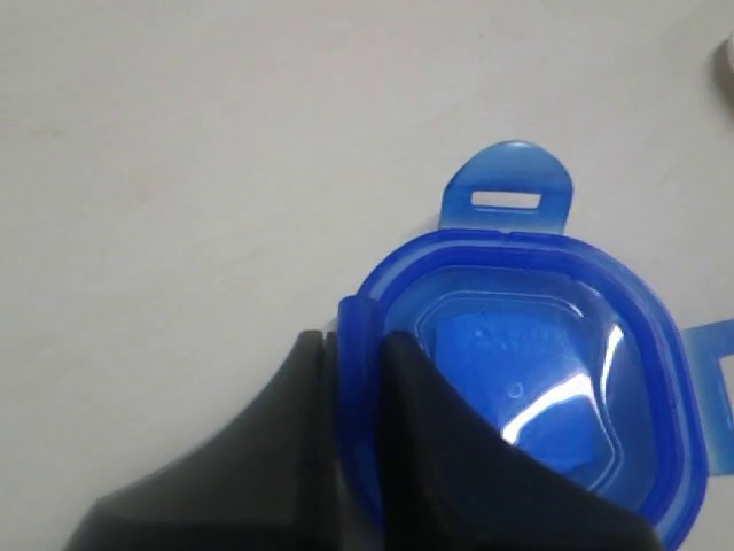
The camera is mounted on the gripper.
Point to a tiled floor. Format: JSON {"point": null}
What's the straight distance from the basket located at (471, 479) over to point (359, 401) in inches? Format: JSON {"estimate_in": null}
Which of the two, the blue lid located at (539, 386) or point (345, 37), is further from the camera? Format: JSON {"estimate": "point (345, 37)"}
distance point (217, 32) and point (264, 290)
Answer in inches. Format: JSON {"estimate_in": 3.5}
